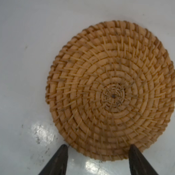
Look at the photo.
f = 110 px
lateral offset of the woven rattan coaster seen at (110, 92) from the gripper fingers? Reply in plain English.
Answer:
0.011 metres to the right to line up with the woven rattan coaster seen at (110, 92).
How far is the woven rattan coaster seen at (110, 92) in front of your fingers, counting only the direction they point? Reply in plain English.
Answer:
Close to 0.021 metres.
